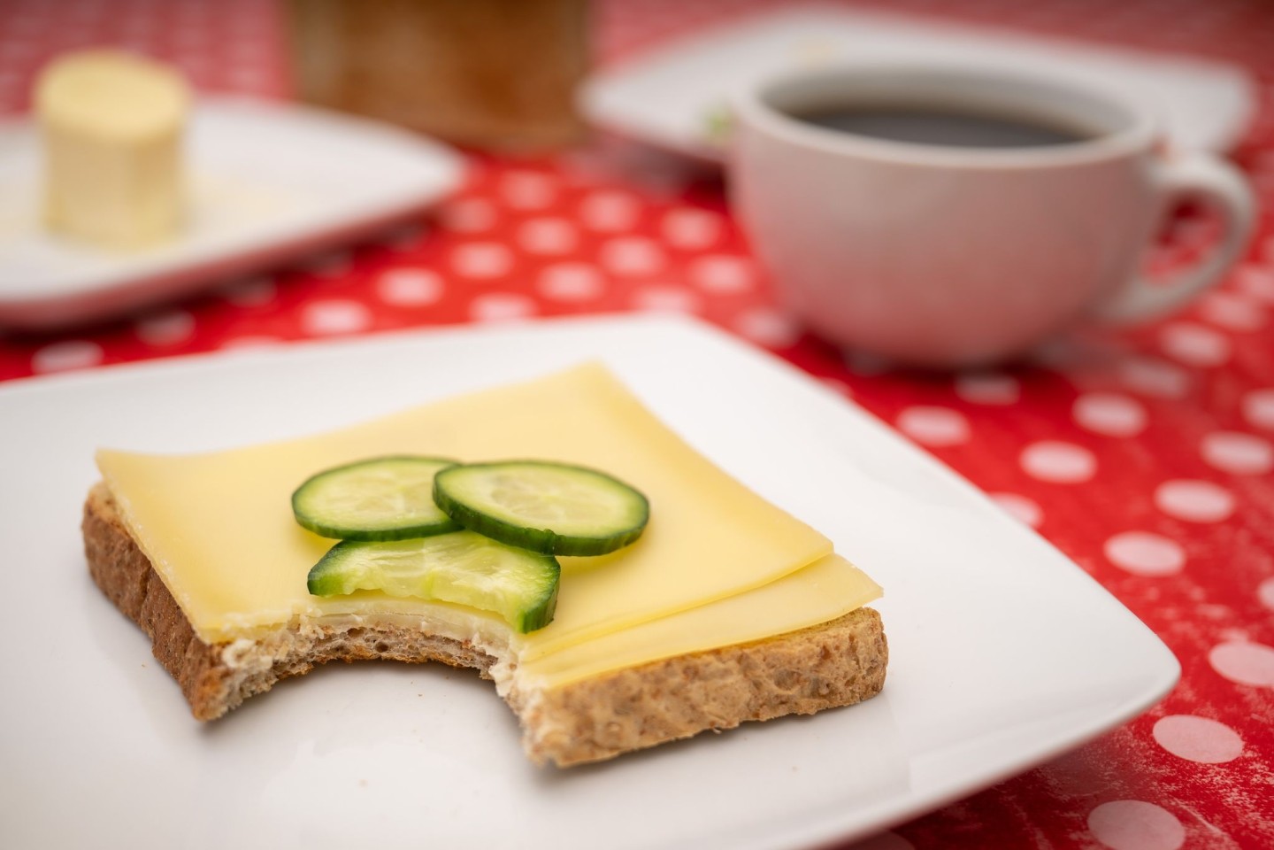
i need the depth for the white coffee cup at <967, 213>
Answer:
15.3 inches.
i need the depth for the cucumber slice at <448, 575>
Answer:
11.2 inches.
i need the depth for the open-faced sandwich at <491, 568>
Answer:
11.2 inches.
